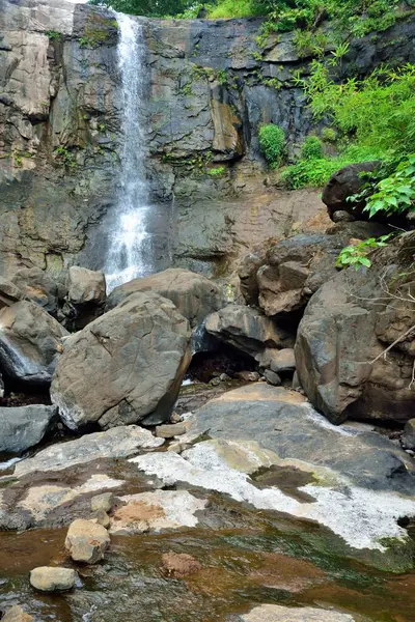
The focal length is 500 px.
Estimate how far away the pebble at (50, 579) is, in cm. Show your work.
Opposite edges: (29, 579), (76, 579)
Actual span: about 32.5 cm
Span in the image = 76 - 29 = 47 px
Depth = focal length * actual span / span in the image = 500 * 32.5 / 47 = 345.7 cm
